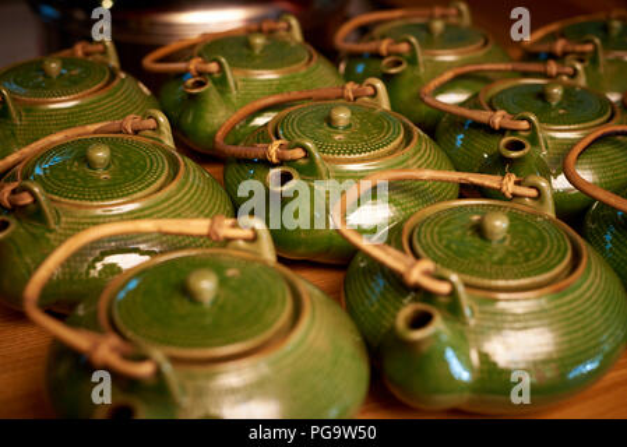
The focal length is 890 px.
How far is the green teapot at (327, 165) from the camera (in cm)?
54.0
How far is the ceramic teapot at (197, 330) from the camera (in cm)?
40.0
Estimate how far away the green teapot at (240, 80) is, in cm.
65.1
